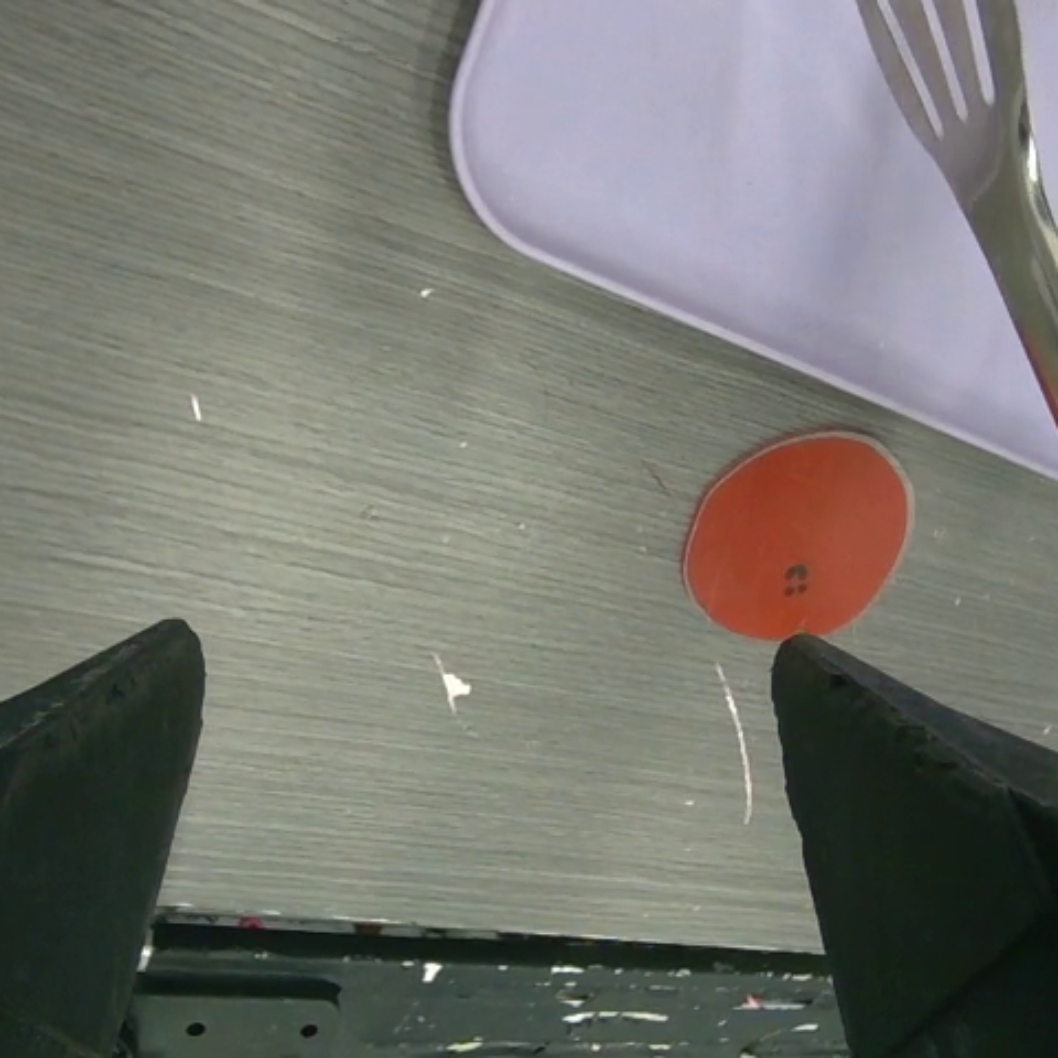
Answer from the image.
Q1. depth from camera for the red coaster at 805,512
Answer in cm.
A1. 33 cm

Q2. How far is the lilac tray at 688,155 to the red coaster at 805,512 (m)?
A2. 0.13 m

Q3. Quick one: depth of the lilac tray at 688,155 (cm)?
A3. 26 cm

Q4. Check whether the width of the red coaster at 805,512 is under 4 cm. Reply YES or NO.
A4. NO

